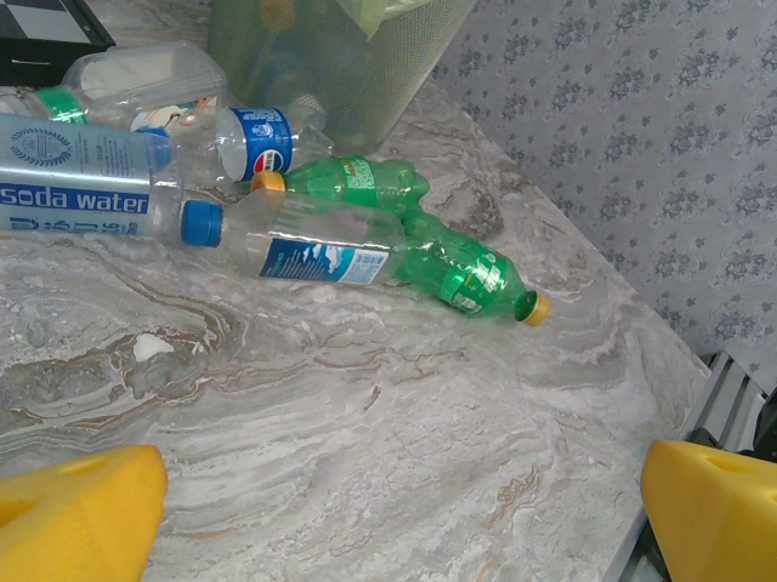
**Question:** What is the forward (approach-axis) distance from the jaw tips to the green bottle at (466, 273)? Round it. Spell it out.
**Answer:** thirty centimetres

**Question:** What is the forward (approach-axis) distance from the jaw tips to the blue-capped bottle at (316, 249)? Round it. Spell it out.
**Answer:** twenty-five centimetres

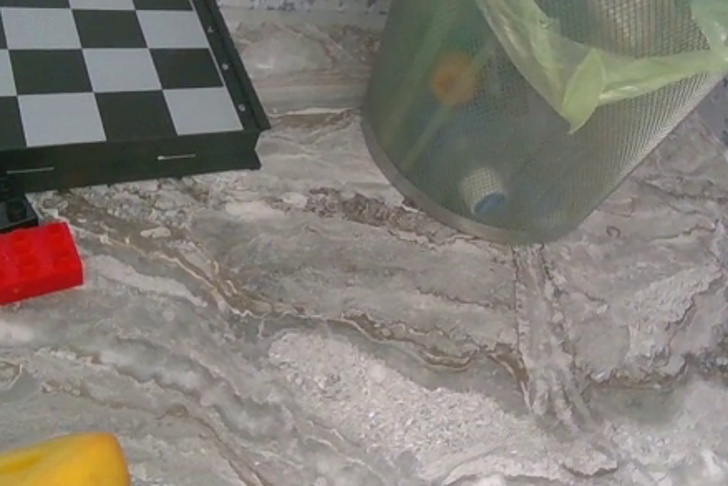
**Question:** What is the forward (approach-axis) distance from the jaw tips to the yellow cap at (456, 77)? Round it. Spell it out.
**Answer:** thirty-three centimetres

**Question:** What is the forward (approach-axis) distance from the jaw tips to the bin at (448, 141)? Round it. Spell it out.
**Answer:** thirty-four centimetres

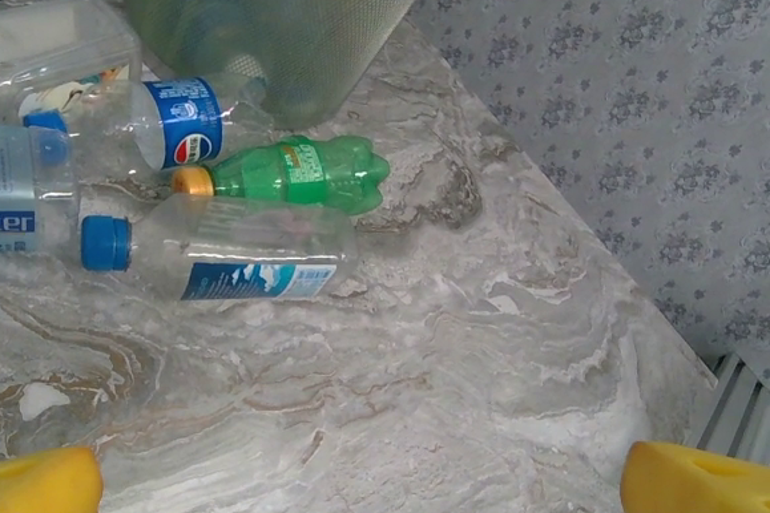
**Question:** What is the forward (approach-axis) distance from the jaw tips to the blue cap at (107, 243)? Round it. Spell it out.
**Answer:** nineteen centimetres

**Question:** What is the forward (approach-axis) distance from the jaw tips to the yellow cap at (193, 182)? Round it. Spell it out.
**Answer:** twenty-five centimetres

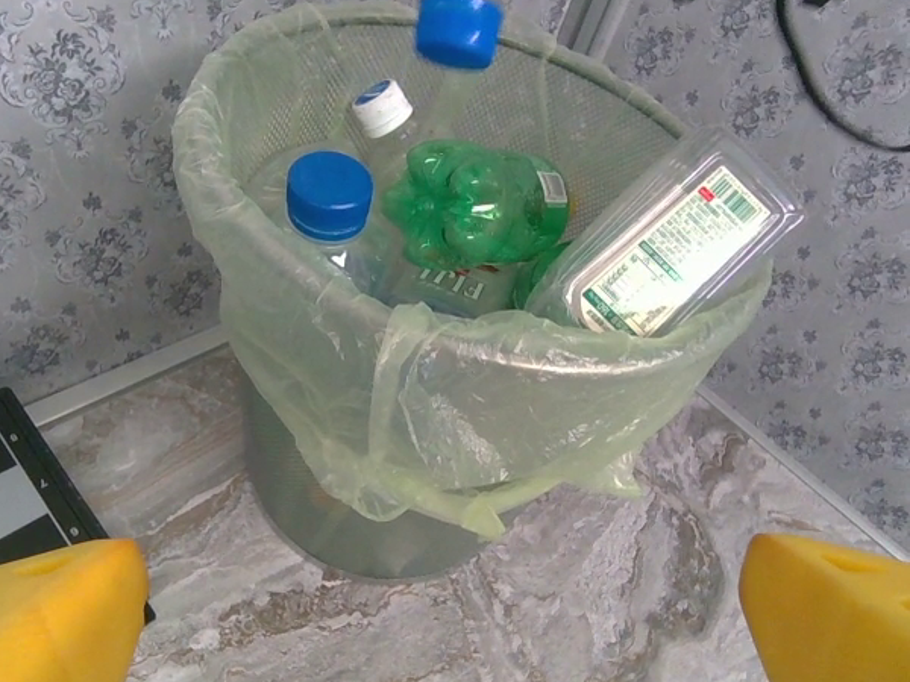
**Question:** What is the forward (approach-axis) distance from the jaw tips to the blue-capped bottle at (329, 196)? Round it. Spell it out.
**Answer:** sixteen centimetres

**Question:** What is the forward (approach-axis) distance from the jaw tips to the labelled plastic tray at (668, 256)? Round it. Spell it out.
**Answer:** fifteen centimetres

